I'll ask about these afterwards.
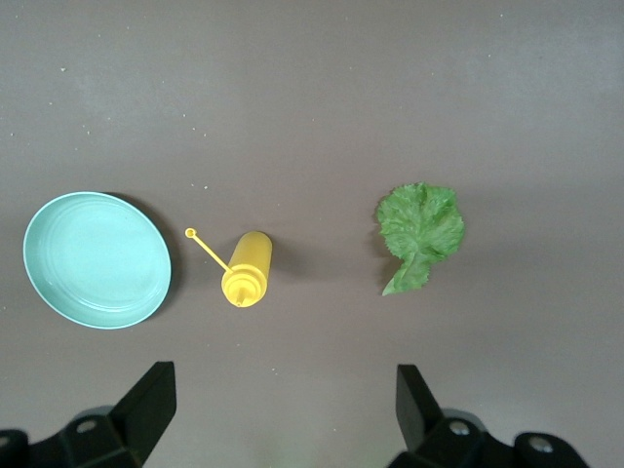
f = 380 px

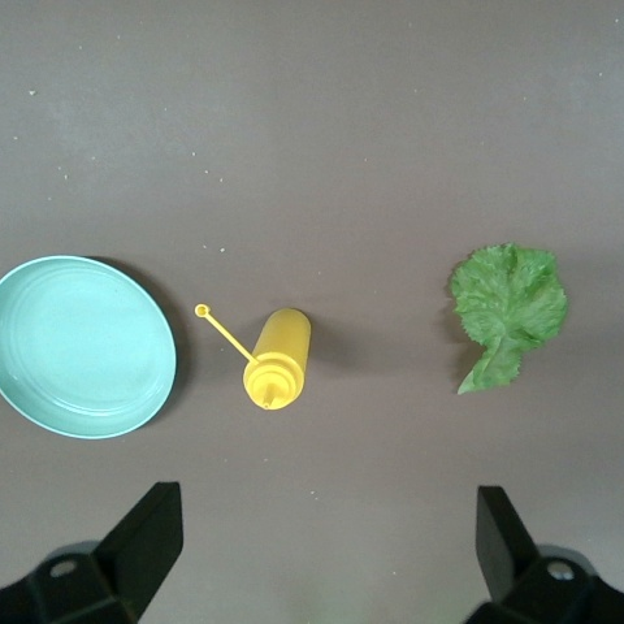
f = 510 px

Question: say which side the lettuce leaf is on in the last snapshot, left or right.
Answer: right

